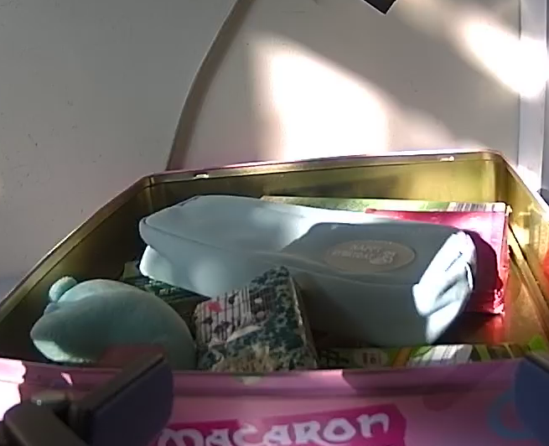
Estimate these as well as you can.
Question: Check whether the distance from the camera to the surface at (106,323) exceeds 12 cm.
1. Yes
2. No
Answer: 1.

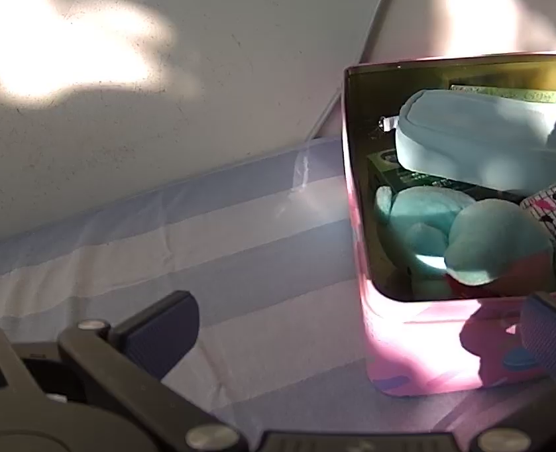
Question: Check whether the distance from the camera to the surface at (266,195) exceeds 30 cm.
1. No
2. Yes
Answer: 2.

